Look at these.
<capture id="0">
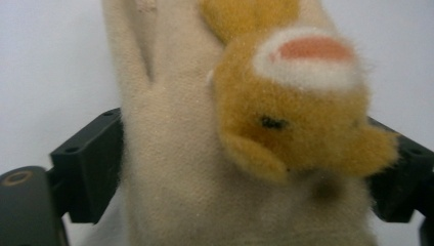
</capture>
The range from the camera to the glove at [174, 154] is 0.067 metres.
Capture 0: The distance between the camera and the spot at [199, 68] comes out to 0.072 metres.
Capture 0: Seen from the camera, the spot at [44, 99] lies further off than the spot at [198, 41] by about 0.033 metres.
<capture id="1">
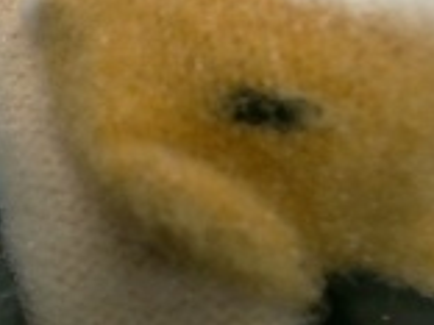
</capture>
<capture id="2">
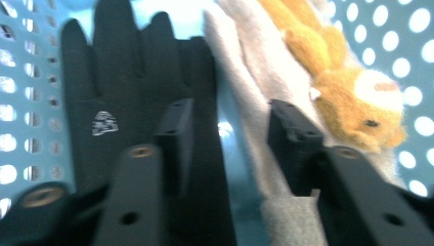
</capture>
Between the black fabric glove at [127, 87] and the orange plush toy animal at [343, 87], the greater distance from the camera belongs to the black fabric glove.
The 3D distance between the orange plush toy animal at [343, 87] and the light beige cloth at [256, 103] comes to 0.040 metres.
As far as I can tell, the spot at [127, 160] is 0.069 metres from the camera.
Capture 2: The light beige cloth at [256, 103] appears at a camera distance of 0.116 metres.
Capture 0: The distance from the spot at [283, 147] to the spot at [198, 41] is 0.045 metres.
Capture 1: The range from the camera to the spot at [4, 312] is 0.065 metres.
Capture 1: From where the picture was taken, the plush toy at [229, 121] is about 0.065 metres away.
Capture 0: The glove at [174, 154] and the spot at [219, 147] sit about 0.014 metres from each other.
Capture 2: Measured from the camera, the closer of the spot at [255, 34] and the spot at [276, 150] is the spot at [276, 150].
